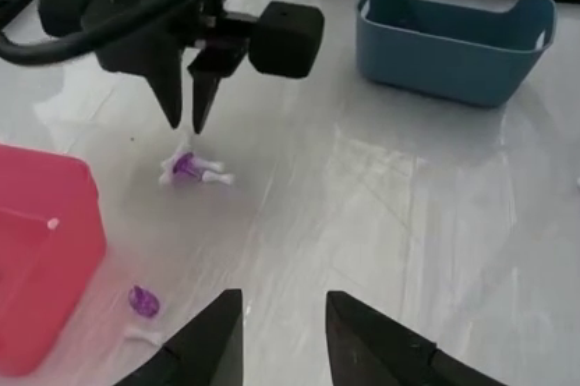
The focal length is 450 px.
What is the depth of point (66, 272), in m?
0.27
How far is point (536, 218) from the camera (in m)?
0.32
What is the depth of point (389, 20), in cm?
43.3
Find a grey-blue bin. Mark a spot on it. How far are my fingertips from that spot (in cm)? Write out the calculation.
Where the fingertips would meet: pixel (287, 310), depth ≈ 11.0 cm
Grey-blue bin: pixel (444, 50), depth ≈ 35.3 cm
Forward = object depth - fingertip depth = 35.3 - 11.0 = 24.3 cm
Right of the fingertips ≈ 14.6 cm
Down from the fingertips ≈ -16.1 cm
Straight-line distance = sqrt(forward^2 + right^2 + down^2) = sqrt(24.3^2 + 14.6^2 + (-16.1)^2) = 32.6 cm
